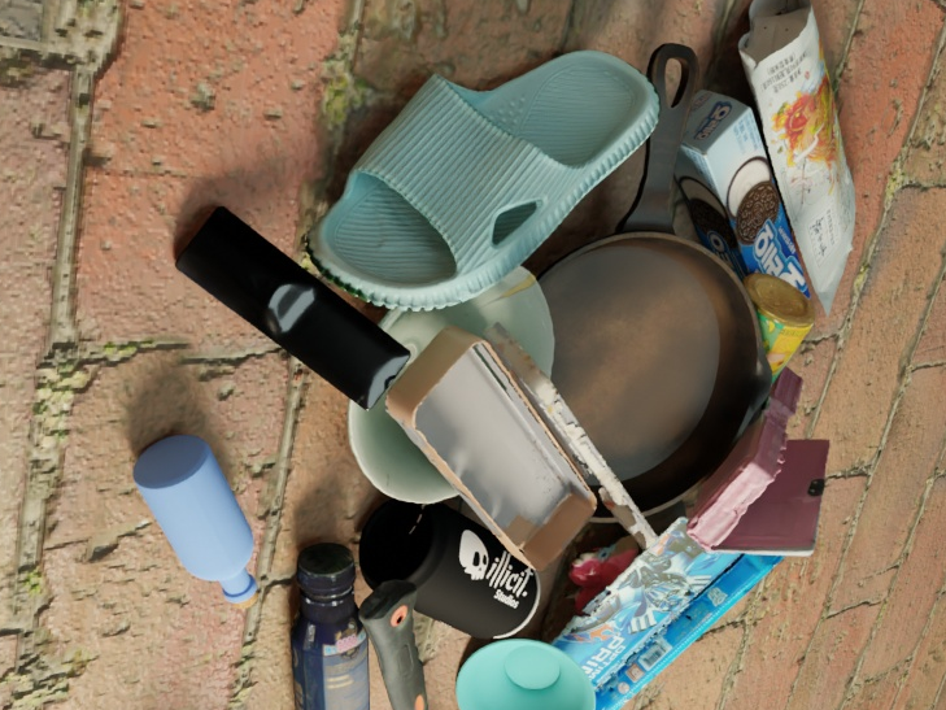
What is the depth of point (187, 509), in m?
0.727
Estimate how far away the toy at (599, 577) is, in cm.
108.0
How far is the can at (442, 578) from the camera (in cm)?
90.2
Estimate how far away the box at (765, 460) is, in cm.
103.9
